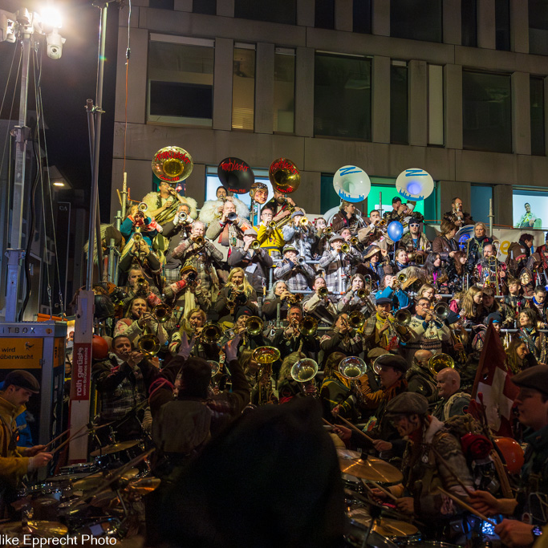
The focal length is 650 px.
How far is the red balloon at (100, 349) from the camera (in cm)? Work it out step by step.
Opposite edges: (98, 335), (98, 360)
True size: about 33.7 cm
Apparent size = 360 - 335 = 25 px
Distance from the camera = focal length * true size / apparent size = 650 * 33.7 / 25 = 876.2 cm
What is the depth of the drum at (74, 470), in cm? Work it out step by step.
Opposite edges: (58, 472), (98, 469)
True size: about 33.7 cm
Apparent size = sqrt((98 - 58)^2 + (472 - 469)^2) = 40 px
Distance from the camera = focal length * true size / apparent size = 650 * 33.7 / 40 = 547.6 cm
